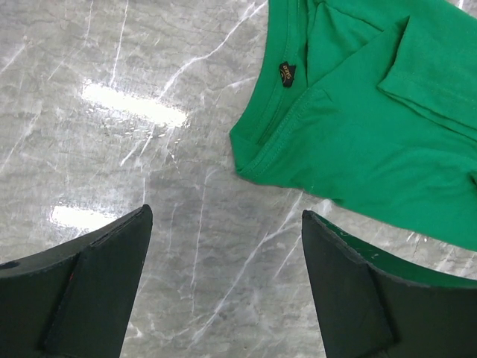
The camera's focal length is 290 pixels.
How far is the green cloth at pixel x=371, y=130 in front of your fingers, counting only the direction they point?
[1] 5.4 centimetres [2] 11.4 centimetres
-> 2
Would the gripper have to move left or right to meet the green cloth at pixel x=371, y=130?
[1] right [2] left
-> 1
